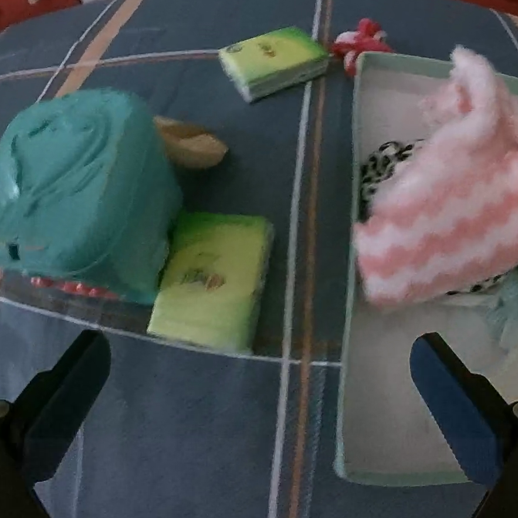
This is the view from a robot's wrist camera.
> If you counted objects on each side of the photo's vertical midline, which side's count, right or left, would include the teal pack at (79, 196)?
Left.
> If I exchange the positions of the teal pack at (79, 196) and the green tissue pack at (216, 270), which way does the green tissue pack at (216, 270) travel in this photo, right or left?
Left.
